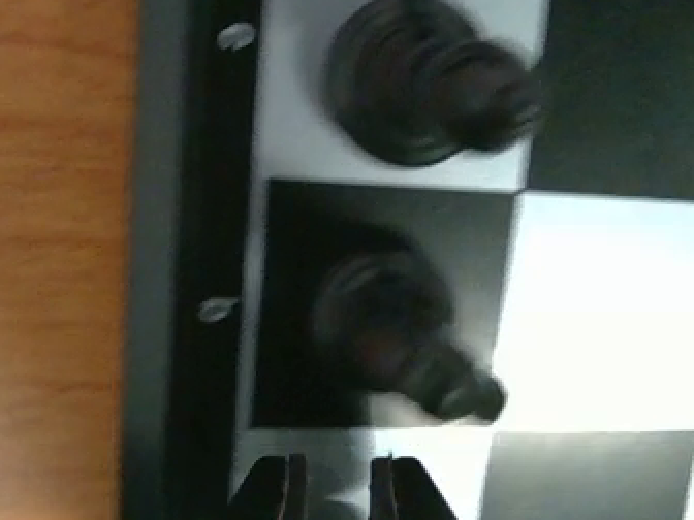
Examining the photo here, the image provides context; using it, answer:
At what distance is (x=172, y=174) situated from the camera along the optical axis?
0.299ft

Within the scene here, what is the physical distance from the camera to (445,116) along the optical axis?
0.214 ft

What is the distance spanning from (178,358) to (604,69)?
0.204ft

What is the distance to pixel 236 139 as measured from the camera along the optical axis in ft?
0.301

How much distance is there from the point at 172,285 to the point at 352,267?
0.069ft

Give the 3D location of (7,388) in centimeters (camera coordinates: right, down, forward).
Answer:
(-4.6, 1.8, 11.0)

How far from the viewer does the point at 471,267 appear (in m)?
0.101

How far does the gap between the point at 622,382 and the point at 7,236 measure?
8.4cm

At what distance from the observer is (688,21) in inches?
3.88

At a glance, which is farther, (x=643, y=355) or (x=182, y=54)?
(x=643, y=355)

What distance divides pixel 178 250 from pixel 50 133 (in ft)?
0.086

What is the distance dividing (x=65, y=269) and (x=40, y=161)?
0.048ft

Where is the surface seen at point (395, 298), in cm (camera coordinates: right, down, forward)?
(0.5, 0.4, 8.9)

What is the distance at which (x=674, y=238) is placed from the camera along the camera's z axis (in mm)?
105

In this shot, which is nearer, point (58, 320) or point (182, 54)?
point (182, 54)

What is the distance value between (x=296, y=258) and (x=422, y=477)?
29mm

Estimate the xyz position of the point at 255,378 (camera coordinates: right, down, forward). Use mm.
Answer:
(-11, 14, 99)

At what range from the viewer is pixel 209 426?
100 millimetres

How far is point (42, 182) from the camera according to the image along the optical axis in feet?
0.342

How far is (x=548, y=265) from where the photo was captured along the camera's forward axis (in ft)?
0.338
